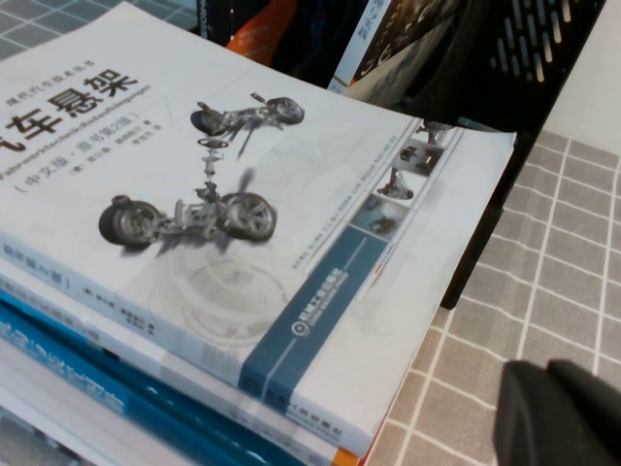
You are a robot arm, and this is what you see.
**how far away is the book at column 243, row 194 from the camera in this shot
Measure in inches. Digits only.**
11.0

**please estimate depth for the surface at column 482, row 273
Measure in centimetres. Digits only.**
43.9

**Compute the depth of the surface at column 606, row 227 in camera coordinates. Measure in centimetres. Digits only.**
50.3

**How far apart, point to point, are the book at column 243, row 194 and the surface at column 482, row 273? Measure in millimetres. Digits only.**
231

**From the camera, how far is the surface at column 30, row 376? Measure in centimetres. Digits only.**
27.6

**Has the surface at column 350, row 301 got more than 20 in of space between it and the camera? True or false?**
false

